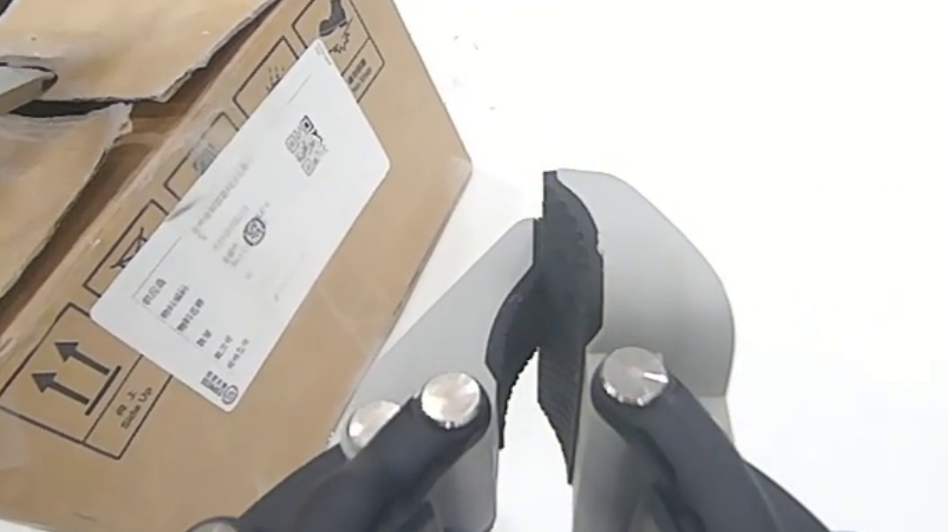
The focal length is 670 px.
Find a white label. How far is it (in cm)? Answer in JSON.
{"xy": [221, 277], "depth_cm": 23.8}
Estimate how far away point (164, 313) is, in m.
0.221
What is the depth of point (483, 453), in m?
0.084
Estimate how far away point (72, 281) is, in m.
0.192
